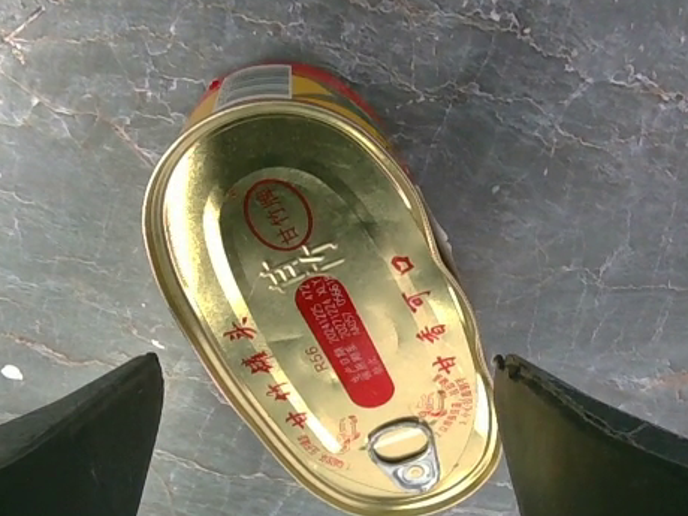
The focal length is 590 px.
Of the spot at pixel (628, 382) and the spot at pixel (175, 286), which one is farther from the camera?

spot at pixel (628, 382)

Would you say the spot at pixel (524, 432) is behind the spot at pixel (247, 373), depth-wise, from the camera's view?

nope

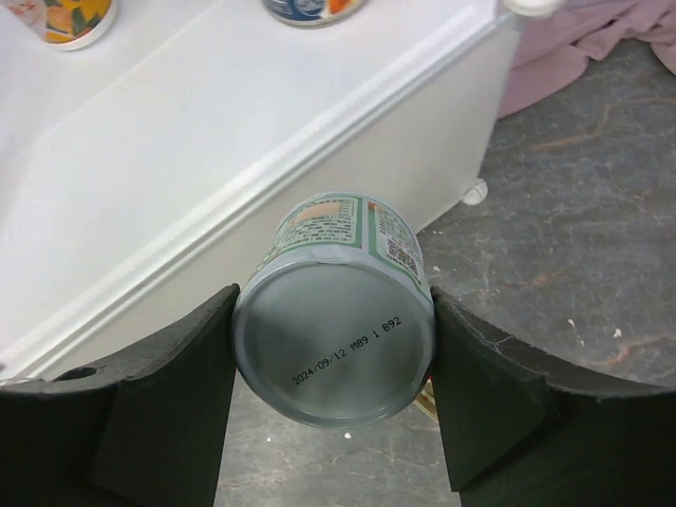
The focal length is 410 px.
Of the spot at pixel (343, 54) and the spot at pixel (603, 353), which one is farther from the camera?

spot at pixel (603, 353)

Would you say the spot at pixel (264, 317) is behind the spot at pixel (416, 451), depth-wise, from the camera's view?

nope

